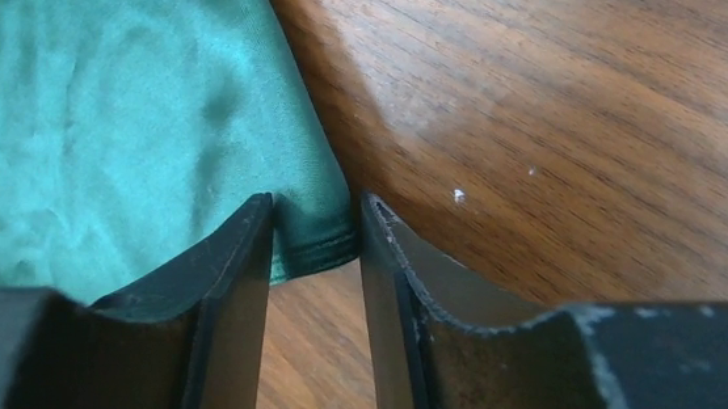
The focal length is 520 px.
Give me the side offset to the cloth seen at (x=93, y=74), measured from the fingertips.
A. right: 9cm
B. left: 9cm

B. left: 9cm

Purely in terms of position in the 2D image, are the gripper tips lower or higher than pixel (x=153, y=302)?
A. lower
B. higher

B. higher

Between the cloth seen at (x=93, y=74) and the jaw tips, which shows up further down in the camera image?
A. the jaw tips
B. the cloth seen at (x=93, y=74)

A. the jaw tips

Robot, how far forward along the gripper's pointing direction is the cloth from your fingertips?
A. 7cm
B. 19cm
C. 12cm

A. 7cm

